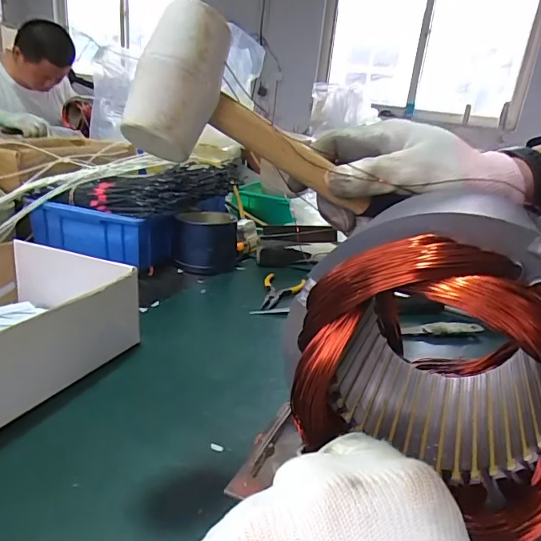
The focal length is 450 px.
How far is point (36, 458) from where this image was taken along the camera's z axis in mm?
308

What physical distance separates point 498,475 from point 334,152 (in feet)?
0.709

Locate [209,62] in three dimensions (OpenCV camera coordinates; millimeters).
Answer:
(-32, -109, 243)

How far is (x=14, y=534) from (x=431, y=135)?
34.8 cm

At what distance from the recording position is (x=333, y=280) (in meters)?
0.199

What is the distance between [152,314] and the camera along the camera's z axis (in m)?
0.543

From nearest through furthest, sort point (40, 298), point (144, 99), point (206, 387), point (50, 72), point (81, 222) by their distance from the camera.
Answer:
point (144, 99) < point (206, 387) < point (40, 298) < point (81, 222) < point (50, 72)

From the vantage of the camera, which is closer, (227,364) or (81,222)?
(227,364)

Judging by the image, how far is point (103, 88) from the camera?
1344mm

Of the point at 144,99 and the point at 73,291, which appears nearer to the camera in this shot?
the point at 144,99

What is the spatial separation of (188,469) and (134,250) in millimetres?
393

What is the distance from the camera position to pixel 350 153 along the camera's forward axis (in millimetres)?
316

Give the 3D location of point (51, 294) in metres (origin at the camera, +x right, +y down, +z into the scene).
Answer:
(-0.237, 0.027, 0.495)

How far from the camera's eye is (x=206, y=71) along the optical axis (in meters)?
0.243

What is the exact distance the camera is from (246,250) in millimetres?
772

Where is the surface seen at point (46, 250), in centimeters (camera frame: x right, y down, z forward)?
(-23.6, -2.0, 48.5)

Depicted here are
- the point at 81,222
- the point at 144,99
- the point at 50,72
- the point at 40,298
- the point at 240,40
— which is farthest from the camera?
the point at 50,72

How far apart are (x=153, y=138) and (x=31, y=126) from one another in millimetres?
1762

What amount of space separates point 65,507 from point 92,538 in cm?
3.2

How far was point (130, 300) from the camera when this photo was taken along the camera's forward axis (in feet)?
1.466

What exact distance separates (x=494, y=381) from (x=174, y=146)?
207 mm

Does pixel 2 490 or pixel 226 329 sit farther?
pixel 226 329

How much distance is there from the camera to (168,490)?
0.291 meters
